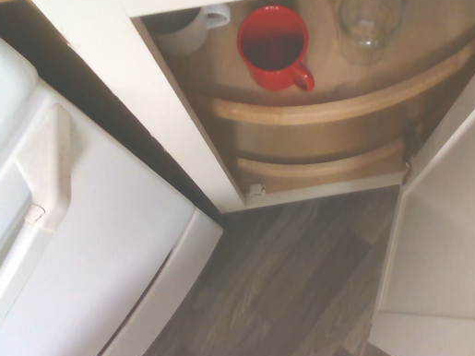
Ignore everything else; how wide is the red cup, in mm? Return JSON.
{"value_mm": 84}
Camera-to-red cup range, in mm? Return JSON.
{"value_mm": 751}
